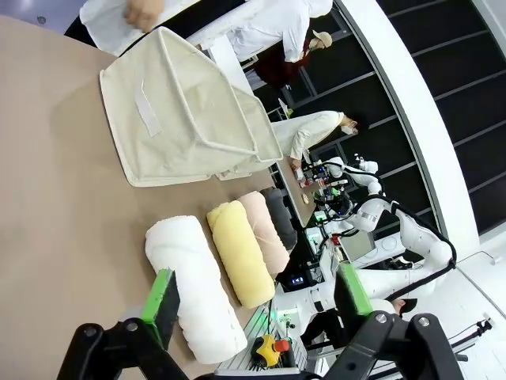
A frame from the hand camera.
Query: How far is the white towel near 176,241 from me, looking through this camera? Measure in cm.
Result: 35.2 centimetres
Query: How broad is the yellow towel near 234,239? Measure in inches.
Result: 3.1 inches
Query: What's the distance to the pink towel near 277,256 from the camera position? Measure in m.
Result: 0.718 metres
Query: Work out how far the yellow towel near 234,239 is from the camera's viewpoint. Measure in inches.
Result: 21.3 inches
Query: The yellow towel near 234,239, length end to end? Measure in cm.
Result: 21.1 centimetres
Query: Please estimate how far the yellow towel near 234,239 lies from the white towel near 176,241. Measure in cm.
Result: 20.0 centimetres
